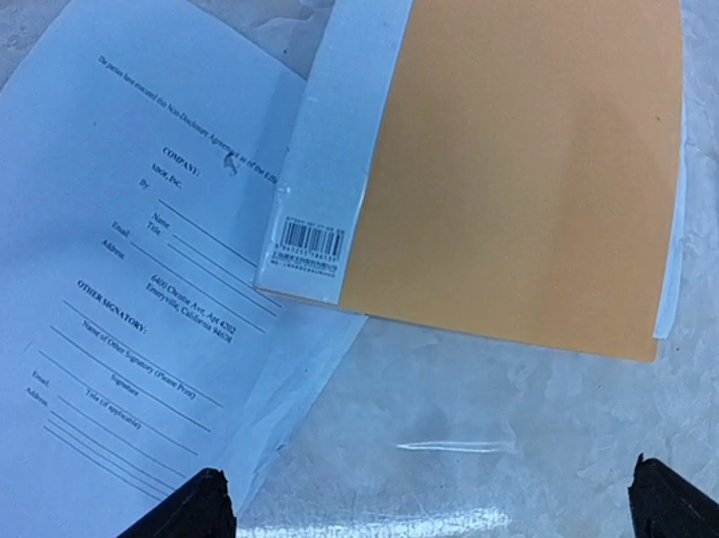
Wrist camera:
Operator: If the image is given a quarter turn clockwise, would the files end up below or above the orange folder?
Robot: above
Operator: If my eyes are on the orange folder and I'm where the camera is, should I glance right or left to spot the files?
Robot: left
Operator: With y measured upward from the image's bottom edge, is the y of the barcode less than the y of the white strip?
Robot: yes
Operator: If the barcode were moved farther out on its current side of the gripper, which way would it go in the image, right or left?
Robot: left
